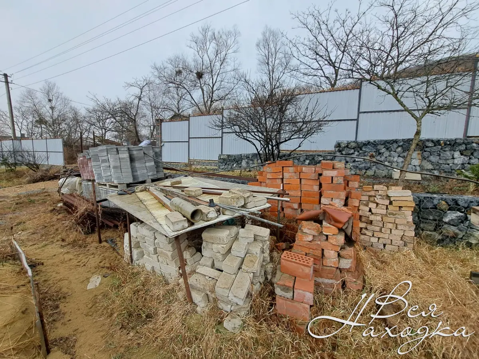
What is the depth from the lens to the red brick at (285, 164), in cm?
391.6
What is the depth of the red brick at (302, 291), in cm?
210.7
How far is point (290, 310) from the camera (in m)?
2.14
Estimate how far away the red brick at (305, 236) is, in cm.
252.5
